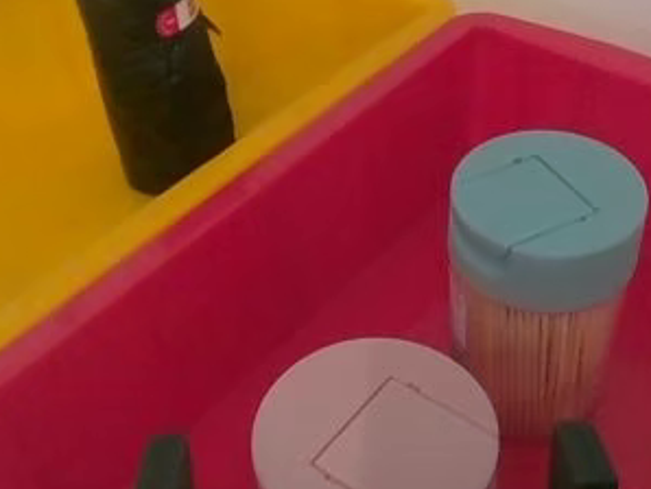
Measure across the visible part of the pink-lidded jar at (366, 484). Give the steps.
Real size ≈ 4.5 cm
Endpoints: (258, 484), (492, 484)
Apparent size = 492 − 258 = 234 px
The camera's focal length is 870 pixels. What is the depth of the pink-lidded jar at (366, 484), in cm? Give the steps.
Distance = focal length × real size ÷ apparent size = 870 × 4.5 ÷ 234 = 16.7 cm
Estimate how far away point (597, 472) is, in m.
0.15
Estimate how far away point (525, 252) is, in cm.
20.9
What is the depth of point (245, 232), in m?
0.26
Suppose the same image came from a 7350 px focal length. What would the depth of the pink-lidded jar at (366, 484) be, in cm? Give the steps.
Distance = focal length × real size ÷ apparent size = 7350 × 4.5 ÷ 234 = 141.3 cm
